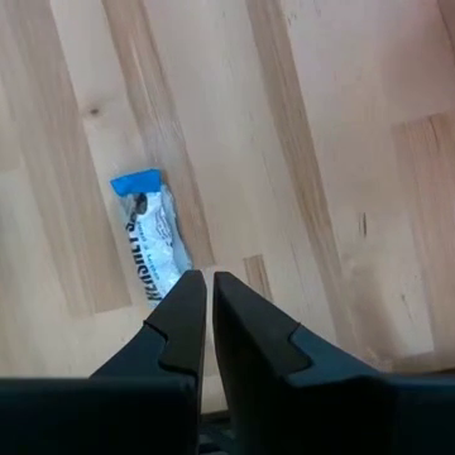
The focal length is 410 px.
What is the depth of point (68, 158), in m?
0.257
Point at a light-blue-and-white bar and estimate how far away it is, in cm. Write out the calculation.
Position in the image: (153, 247)
Edges: (131, 243), (177, 229)
Size in the image = √((177 - 131)² + (243 - 229)²) = 48 px
Actual size ≈ 2.8 cm
Depth = focal length × actual size / size in the image = 410 × 2.8 / 48 = 23.9 cm
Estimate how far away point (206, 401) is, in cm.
26.7
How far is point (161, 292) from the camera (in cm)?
24.4
